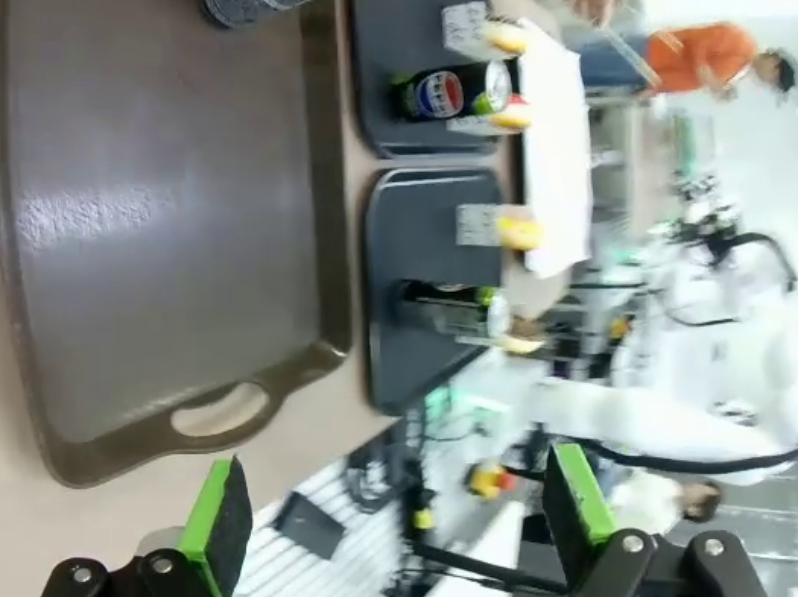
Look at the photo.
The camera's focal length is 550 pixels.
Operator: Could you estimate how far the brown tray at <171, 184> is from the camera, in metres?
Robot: 0.344m
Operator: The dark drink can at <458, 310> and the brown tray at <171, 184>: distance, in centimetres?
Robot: 30.3cm
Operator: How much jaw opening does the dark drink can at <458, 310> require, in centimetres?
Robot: 5.1cm
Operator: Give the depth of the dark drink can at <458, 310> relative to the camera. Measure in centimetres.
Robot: 53.0cm
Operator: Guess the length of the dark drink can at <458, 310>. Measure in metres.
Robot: 0.120m
